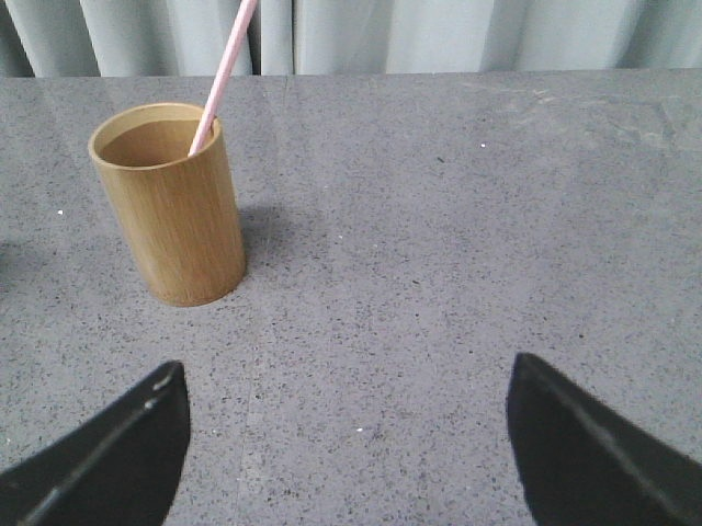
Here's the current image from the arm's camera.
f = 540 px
I want the depth gap: how far behind the spot at pixel (153, 407) is the spot at pixel (576, 33), in centimetres? -> 59 cm
I want the depth gap: how far behind the spot at pixel (261, 399) is the spot at pixel (613, 307), in centimetres? -> 6 cm
I want the depth gap: how far behind the spot at pixel (61, 439) is the spot at pixel (608, 42), in centimetres? -> 60 cm
how far away is the spot at pixel (26, 479) from the camera in this shot
Use centimetres. -> 7 cm
What's the straight distance from the spot at pixel (61, 439) over to the spot at pixel (26, 479), in centimetres? -> 1 cm
